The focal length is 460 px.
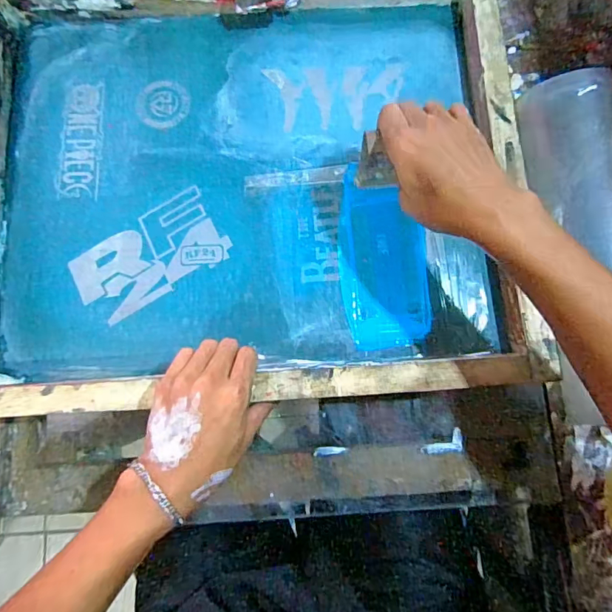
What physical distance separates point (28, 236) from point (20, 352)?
4.61 inches

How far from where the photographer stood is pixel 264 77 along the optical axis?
488mm

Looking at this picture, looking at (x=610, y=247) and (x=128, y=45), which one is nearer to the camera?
(x=610, y=247)

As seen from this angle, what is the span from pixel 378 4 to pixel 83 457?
0.563m

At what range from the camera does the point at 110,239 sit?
0.465 metres

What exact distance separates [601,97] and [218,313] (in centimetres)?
40.5

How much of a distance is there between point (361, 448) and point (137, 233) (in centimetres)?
30.8

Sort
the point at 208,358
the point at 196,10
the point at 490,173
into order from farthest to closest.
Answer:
1. the point at 196,10
2. the point at 208,358
3. the point at 490,173

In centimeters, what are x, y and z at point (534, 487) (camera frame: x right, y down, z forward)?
(21.6, 16.8, 44.8)

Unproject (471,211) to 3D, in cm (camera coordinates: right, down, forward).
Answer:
(11.4, -6.7, 31.0)

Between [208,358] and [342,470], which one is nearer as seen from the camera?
[208,358]

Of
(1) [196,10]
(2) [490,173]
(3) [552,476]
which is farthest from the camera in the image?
(1) [196,10]

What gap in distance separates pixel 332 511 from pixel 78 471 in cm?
24.0

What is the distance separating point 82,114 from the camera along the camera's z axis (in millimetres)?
480

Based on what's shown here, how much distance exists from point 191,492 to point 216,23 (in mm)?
485

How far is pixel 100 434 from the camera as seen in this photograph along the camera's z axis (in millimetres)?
450

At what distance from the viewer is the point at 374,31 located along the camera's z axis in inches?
19.28

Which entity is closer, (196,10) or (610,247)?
(610,247)

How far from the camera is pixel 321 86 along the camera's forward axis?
484mm

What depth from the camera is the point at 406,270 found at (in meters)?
0.459

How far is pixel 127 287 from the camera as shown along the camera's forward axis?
0.456 metres

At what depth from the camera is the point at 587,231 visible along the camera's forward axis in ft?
1.318

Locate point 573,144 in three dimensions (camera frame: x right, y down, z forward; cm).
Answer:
(24.2, -14.8, 40.0)
